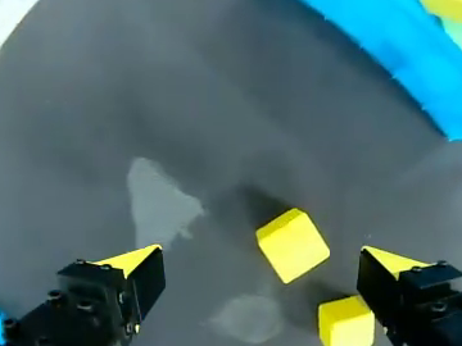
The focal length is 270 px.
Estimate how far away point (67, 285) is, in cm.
5.9
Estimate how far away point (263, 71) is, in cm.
18.3
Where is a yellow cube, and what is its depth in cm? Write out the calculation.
Position in the image: (291, 242)
Endpoints: (268, 259), (316, 229)
Size in the image = √((316 - 268)² + (259 - 229)²) = 57 px
Physical size ≈ 3.1 cm
Distance from the camera = focal length × physical size / size in the image = 270 × 3.1 / 57 = 14.7 cm
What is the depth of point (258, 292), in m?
0.17
